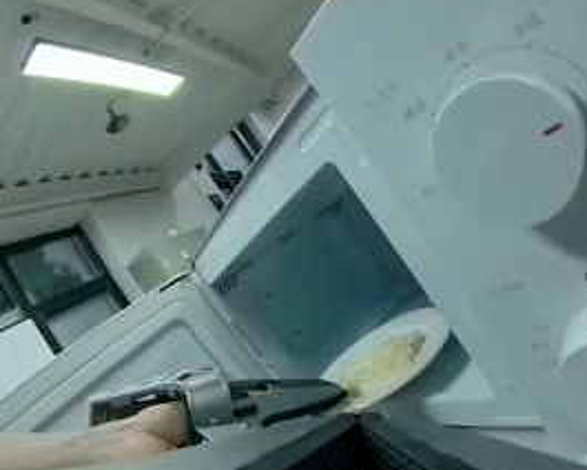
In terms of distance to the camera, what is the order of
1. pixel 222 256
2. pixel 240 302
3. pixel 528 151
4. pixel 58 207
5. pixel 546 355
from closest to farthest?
pixel 528 151 < pixel 546 355 < pixel 222 256 < pixel 240 302 < pixel 58 207

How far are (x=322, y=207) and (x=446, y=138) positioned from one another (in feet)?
1.411

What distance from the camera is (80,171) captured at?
3044 millimetres

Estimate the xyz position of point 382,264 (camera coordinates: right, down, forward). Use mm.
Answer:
(143, 49, 527)

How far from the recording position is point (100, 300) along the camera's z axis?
9.984ft

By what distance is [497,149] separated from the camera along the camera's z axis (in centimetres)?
6.6

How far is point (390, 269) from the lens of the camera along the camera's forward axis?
524mm

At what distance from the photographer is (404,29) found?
0.269 feet

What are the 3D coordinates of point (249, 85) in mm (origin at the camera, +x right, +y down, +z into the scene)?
(-496, -1567, 3427)

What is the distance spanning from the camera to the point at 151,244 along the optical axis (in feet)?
9.755

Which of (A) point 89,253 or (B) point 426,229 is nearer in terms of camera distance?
(B) point 426,229

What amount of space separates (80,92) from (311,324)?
2.641 metres

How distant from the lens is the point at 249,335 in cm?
39.5

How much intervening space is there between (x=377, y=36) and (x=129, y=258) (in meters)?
3.540

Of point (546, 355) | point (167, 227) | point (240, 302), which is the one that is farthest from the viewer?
point (167, 227)

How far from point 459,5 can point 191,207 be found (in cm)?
419.4

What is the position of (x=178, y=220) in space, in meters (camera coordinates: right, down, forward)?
(-1.354, -0.173, 3.940)

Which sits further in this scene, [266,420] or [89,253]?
[89,253]

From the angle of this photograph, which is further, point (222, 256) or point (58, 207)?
point (58, 207)

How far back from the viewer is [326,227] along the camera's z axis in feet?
1.701

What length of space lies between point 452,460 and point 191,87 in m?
3.407

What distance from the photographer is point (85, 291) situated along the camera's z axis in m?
2.945

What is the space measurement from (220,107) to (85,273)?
2.165 metres
